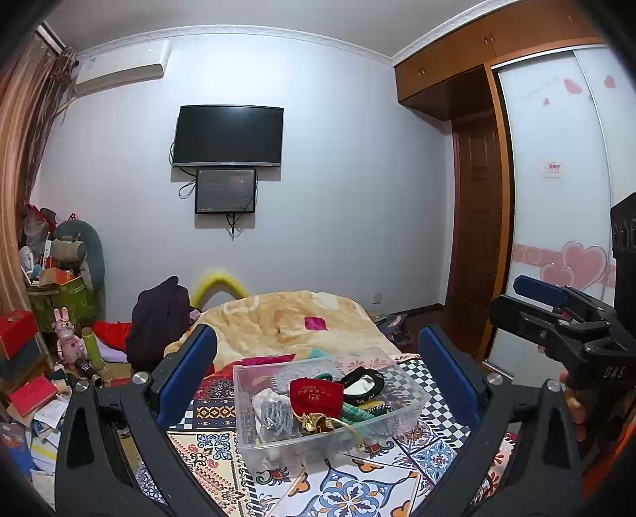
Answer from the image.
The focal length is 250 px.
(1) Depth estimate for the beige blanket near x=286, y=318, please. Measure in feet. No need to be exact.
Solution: 3
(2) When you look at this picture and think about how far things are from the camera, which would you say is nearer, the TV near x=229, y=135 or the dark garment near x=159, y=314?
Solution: dark garment
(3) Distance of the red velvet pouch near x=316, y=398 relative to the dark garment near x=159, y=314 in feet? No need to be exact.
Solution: 3
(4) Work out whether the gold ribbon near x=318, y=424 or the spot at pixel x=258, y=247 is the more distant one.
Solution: spot at pixel x=258, y=247
